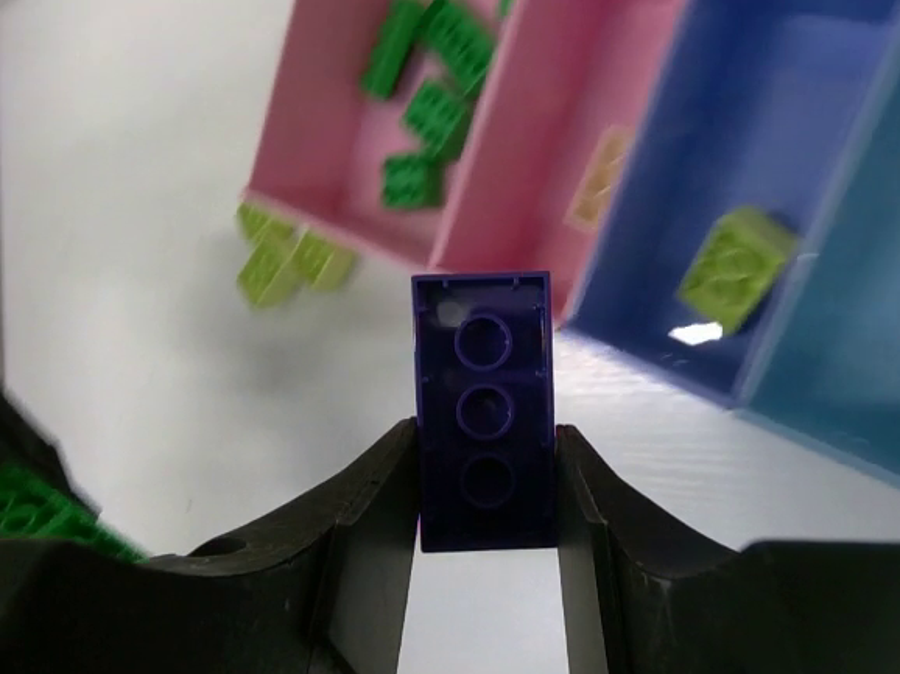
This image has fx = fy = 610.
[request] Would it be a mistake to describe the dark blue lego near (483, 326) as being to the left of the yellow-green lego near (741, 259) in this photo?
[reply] no
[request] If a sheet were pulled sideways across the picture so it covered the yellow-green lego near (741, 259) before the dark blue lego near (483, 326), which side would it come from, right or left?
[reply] right
